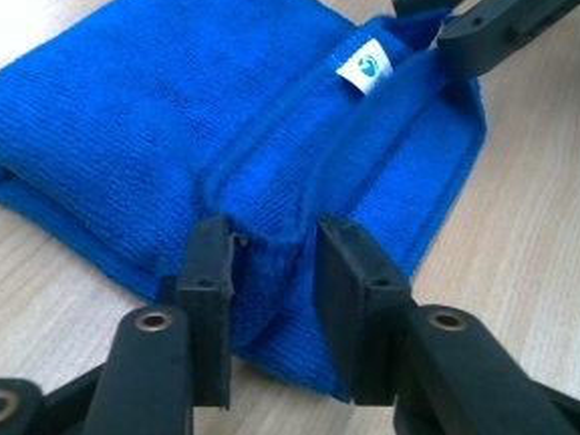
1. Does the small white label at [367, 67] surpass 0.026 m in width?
No.
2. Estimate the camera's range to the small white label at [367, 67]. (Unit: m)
It's roughly 0.148 m from the lens.
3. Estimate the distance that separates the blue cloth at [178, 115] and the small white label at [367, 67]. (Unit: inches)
Straight line: 2.7 in.
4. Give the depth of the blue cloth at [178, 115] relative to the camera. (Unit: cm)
Close to 13.5 cm.
